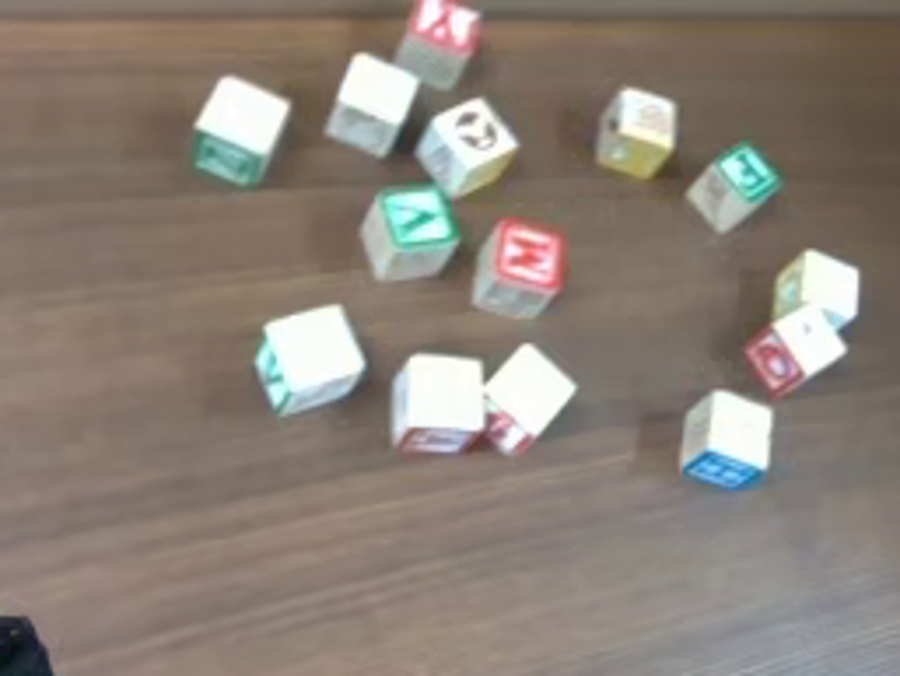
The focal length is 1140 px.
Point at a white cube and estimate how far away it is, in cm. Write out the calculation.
Location: (730, 425)
Endpoints: (683, 425), (769, 454)
Size in the image = sqrt((769 - 683)^2 + (454 - 425)^2) = 91 px
Real size: about 4.0 cm
Depth = focal length * real size / size in the image = 1140 * 4.0 / 91 = 50.1 cm
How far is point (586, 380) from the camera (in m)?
0.515
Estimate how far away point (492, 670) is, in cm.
43.7
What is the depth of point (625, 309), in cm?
54.2
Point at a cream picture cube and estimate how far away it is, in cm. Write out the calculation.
Location: (309, 362)
Endpoints: (259, 375), (355, 343)
Size in the image = sqrt((355 - 259)^2 + (375 - 343)^2) = 101 px
Real size: about 3.9 cm
Depth = focal length * real size / size in the image = 1140 * 3.9 / 101 = 44.0 cm
